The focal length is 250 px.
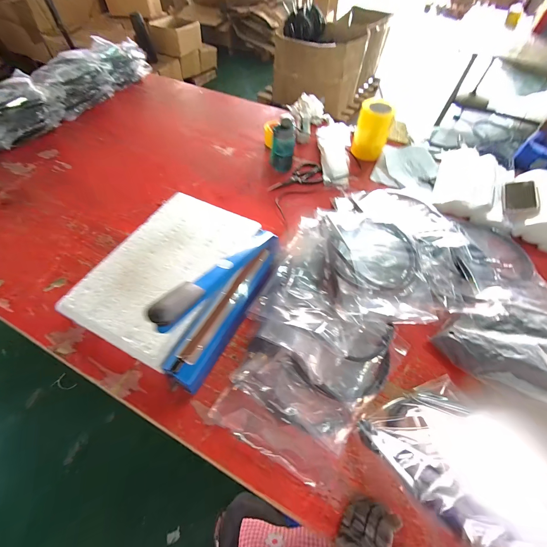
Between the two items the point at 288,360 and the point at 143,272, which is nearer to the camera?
the point at 288,360

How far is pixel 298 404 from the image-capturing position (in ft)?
1.613

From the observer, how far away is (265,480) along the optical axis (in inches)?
17.77

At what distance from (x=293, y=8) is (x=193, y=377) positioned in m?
2.670

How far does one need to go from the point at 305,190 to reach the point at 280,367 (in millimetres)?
567

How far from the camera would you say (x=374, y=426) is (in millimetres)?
476

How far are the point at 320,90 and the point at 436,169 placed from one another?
1680mm

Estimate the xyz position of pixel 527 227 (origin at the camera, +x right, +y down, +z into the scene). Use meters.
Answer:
(0.737, -0.132, 0.727)

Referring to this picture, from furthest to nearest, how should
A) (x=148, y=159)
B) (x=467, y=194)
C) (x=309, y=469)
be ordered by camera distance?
(x=148, y=159) > (x=467, y=194) > (x=309, y=469)

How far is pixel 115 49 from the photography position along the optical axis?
109.6 cm

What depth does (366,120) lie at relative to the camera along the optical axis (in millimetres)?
846

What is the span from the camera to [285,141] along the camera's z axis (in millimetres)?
812

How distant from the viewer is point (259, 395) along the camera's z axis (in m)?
0.491

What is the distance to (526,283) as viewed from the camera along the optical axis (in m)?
0.634

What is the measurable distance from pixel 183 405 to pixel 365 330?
0.405m

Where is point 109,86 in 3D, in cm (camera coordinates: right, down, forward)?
(-68.5, -78.2, 104.8)

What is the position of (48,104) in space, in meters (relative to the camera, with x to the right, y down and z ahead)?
(-0.796, -0.596, 0.886)

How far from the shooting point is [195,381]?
48.4cm

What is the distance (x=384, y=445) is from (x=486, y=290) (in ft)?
1.426

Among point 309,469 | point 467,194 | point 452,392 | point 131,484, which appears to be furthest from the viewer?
point 131,484

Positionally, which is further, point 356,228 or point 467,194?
point 467,194

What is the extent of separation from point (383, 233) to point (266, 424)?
0.511 m

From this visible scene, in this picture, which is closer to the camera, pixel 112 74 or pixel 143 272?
pixel 143 272
